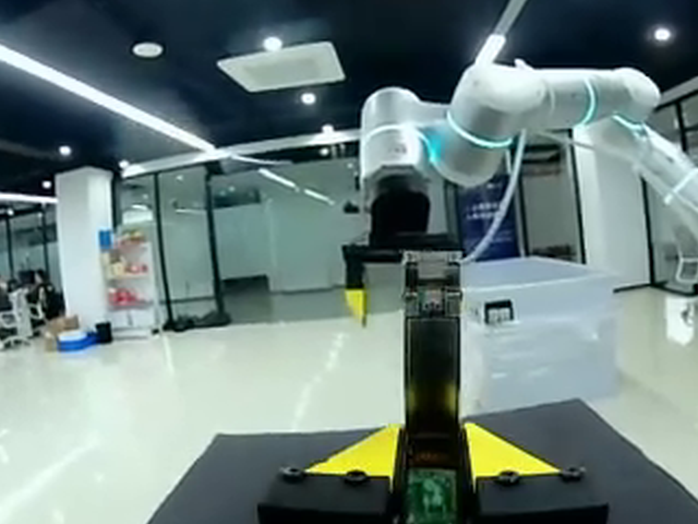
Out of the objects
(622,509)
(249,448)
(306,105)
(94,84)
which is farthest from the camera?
(306,105)

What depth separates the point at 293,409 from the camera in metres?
2.97

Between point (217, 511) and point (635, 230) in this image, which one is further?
point (635, 230)

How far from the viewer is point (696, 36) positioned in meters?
2.82

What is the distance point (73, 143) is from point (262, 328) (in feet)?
11.30

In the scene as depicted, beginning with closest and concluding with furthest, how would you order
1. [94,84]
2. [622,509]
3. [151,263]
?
[622,509] → [94,84] → [151,263]

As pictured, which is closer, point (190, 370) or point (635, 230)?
point (190, 370)

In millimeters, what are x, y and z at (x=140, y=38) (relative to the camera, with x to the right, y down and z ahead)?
(-1665, -1640, 2945)

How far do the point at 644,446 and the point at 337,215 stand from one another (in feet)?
14.56

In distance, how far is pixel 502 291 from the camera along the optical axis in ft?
7.71

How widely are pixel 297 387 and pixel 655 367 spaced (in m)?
2.68

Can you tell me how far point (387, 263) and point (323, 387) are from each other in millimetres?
2959

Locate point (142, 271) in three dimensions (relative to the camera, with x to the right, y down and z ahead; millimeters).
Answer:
(-2652, 127, 5456)

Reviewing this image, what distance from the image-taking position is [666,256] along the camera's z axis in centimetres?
478.1

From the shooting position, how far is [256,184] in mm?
5706

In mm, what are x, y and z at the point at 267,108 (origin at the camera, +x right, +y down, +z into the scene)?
(-963, -1691, 4901)

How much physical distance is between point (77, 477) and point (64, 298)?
4.25 m

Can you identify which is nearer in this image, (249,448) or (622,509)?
(622,509)

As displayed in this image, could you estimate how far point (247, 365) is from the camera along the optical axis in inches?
162.99

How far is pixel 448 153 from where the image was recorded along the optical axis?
642 mm

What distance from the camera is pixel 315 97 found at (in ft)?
15.48

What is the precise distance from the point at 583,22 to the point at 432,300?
3.92m

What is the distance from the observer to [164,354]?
15.753 feet
